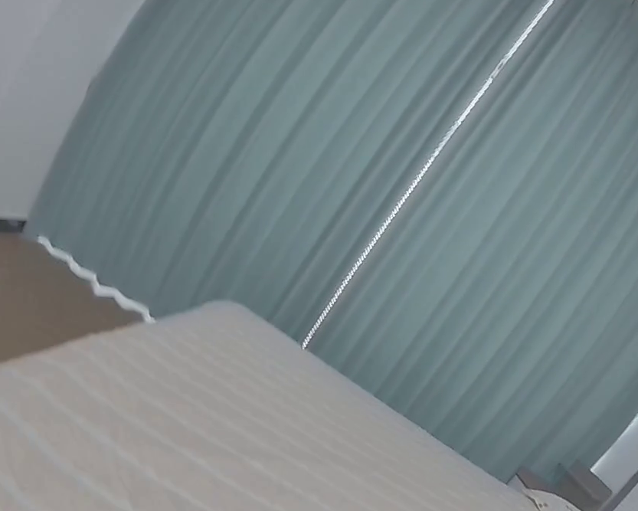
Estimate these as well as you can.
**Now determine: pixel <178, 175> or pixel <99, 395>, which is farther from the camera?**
Pixel <178, 175>

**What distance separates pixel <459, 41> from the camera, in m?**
1.75 m

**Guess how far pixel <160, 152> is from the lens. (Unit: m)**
1.90 m

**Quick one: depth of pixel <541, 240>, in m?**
1.70 m

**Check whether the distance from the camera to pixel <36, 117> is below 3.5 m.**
Yes

